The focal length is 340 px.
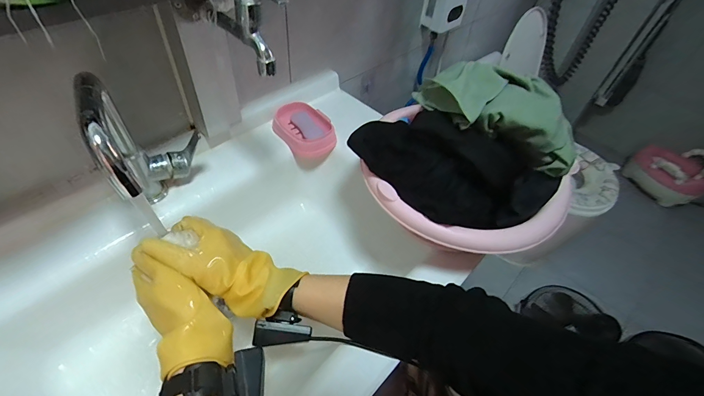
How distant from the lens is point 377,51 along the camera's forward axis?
0.909 metres

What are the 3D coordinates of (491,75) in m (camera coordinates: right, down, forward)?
(0.176, -0.154, 0.422)

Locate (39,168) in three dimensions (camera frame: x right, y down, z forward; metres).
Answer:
(-0.441, -0.041, 0.473)

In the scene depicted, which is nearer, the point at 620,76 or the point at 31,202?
the point at 31,202

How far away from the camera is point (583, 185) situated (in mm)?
1221

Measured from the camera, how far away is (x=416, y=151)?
1.425 feet

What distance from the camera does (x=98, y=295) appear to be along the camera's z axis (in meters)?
0.519

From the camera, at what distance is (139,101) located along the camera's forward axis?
0.522 m

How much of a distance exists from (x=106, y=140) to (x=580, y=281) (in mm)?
1834

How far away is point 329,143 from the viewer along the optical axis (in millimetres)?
663

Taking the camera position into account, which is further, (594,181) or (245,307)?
(594,181)

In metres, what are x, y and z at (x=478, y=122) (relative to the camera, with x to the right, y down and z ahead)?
(0.159, -0.095, 0.421)

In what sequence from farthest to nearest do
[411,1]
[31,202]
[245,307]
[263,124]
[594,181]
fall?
1. [594,181]
2. [411,1]
3. [263,124]
4. [31,202]
5. [245,307]

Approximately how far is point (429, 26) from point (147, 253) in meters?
0.901

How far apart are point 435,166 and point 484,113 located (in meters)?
0.086

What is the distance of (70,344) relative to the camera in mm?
482

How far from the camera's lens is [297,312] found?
1.354 feet

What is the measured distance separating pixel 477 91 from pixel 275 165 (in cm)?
39.5

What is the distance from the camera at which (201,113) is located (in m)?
0.549

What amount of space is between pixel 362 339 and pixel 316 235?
0.332 meters

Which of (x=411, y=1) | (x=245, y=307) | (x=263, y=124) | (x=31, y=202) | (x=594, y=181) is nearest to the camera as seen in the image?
(x=245, y=307)

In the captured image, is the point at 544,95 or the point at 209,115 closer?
the point at 544,95

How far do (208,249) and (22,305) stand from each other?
0.945ft
